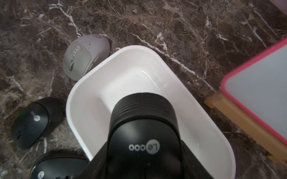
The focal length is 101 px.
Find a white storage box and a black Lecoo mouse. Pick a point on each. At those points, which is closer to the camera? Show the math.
White storage box: pixel (83, 108), depth: about 17.5 cm
Black Lecoo mouse: pixel (144, 131), depth: about 6.7 cm
Depths: 6.7 < 17.5
Closer to the camera: black Lecoo mouse
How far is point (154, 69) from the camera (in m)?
0.197
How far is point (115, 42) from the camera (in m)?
0.235
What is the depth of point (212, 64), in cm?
23.3
